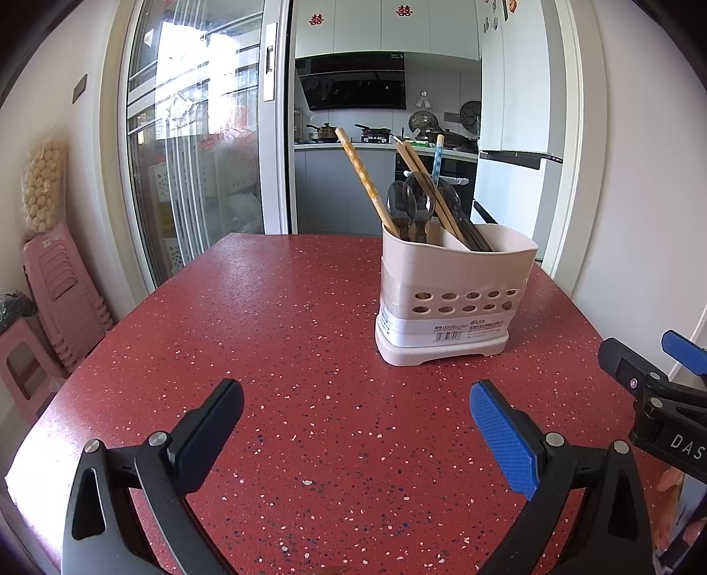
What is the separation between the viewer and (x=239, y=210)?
691mm

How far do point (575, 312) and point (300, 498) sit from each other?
1.542ft

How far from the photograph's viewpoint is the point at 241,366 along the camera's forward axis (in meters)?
0.26

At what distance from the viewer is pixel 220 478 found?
0.515 ft

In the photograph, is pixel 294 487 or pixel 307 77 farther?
pixel 307 77

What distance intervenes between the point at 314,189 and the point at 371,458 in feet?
6.67

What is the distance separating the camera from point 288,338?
30.4 cm

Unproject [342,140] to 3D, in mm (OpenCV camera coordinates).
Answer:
(-13, -149, 219)

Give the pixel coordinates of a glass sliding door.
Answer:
(190, 155)

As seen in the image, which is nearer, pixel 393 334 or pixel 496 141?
pixel 393 334

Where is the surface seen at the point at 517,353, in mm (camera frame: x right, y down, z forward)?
(191, 60, 280)

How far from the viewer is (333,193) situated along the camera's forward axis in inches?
75.69

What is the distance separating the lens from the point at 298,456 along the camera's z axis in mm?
183

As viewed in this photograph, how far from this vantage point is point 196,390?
22.9 cm

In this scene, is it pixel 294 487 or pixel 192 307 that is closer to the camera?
pixel 294 487

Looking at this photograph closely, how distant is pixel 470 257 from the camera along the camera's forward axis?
205mm

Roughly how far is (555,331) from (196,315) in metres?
0.51

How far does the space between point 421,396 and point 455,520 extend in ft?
0.40
